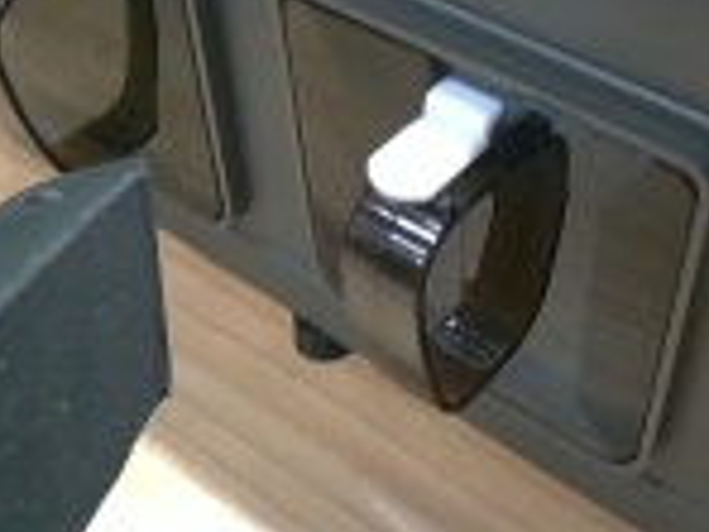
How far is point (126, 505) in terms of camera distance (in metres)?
0.213

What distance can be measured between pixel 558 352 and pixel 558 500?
0.047 metres

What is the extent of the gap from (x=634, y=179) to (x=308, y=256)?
9.1cm

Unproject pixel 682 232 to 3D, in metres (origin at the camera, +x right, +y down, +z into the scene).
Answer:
(0.043, -0.004, 0.131)

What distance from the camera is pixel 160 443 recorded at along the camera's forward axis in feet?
0.728

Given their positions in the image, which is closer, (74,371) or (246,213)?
(74,371)

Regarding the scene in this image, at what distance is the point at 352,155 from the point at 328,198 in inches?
0.59

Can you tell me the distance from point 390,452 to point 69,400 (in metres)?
0.136

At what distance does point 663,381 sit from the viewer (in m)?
0.152

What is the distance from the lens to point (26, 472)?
0.079 metres

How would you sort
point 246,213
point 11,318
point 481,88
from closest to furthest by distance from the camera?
1. point 11,318
2. point 481,88
3. point 246,213

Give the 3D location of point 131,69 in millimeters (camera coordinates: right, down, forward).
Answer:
(-44, -40, 214)

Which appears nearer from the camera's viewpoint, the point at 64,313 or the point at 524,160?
the point at 64,313

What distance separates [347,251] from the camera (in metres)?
0.146

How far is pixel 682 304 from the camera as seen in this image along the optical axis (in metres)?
0.139

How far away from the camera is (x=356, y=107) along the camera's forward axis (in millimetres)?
164

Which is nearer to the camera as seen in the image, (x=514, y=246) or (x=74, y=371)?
(x=74, y=371)

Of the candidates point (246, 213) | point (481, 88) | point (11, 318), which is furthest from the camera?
point (246, 213)

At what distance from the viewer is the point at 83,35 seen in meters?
0.208

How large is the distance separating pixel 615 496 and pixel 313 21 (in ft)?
0.325

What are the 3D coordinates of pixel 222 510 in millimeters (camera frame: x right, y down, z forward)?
(-24, 46, 210)

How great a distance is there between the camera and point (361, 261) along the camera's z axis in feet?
0.478

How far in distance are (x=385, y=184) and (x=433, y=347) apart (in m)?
0.030
